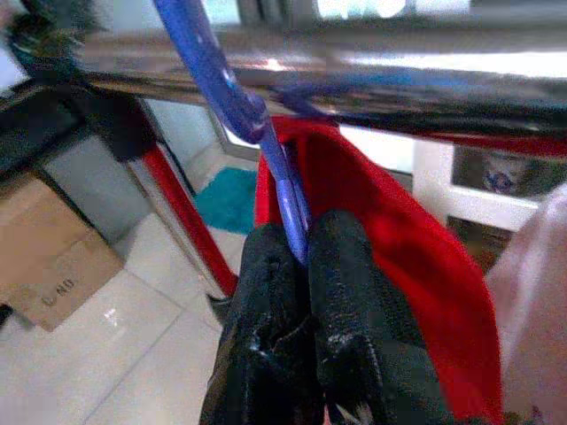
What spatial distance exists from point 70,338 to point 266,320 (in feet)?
3.750

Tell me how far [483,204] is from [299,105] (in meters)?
0.624

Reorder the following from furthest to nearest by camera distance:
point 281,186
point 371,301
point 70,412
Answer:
point 70,412
point 281,186
point 371,301

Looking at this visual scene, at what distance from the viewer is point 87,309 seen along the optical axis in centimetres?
104.4

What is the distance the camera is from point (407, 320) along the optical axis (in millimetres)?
62

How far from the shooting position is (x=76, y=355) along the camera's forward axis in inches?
37.30

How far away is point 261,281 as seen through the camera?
0.068 metres

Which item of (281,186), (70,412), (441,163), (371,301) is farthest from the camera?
(70,412)

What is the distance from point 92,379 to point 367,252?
106.9cm

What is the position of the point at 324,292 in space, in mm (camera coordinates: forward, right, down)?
(63, 7, 15)

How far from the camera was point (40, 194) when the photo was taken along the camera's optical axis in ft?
3.585

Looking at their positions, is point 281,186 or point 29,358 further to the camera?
point 29,358

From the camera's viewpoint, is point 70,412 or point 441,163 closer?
point 441,163

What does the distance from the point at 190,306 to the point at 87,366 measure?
29.5cm

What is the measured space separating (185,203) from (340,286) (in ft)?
0.446

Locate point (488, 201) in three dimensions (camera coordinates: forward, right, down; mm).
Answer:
(600, 340, -11)

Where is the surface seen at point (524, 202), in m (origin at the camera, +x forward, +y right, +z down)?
(0.584, 0.388, -0.010)

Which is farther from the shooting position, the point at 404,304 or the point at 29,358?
the point at 29,358

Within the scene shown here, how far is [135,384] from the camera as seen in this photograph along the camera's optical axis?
0.904 meters

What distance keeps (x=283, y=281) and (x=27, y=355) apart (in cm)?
117.2

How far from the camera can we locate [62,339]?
3.204ft

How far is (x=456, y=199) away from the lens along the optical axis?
0.619m

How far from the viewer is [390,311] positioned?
0.202 ft
